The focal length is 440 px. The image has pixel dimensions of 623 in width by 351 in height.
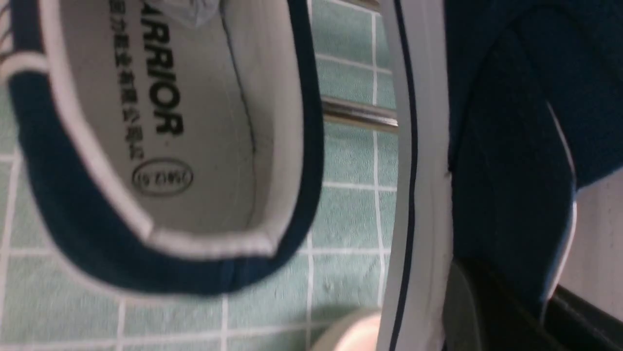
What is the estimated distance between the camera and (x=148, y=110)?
0.12 metres

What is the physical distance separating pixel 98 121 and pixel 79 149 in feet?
0.14

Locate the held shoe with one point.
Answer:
[511, 146]

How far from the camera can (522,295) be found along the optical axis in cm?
9.7

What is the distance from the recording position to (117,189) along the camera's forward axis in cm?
7.8

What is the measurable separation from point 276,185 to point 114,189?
35 mm

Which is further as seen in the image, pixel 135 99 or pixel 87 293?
pixel 87 293

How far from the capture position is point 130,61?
0.12 m

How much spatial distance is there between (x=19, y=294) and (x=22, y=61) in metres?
0.15

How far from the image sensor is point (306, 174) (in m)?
0.10

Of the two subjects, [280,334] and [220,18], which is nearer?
[220,18]

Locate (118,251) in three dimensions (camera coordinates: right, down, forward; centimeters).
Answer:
(-3.4, 1.2, 7.6)

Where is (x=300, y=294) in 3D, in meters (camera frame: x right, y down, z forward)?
(-0.007, 0.064, 0.249)

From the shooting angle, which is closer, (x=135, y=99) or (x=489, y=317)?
(x=489, y=317)

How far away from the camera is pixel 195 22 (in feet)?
0.43

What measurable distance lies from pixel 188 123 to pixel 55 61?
0.05 metres

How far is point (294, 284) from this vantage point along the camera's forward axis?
24.8cm

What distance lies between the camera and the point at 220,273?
0.262 ft
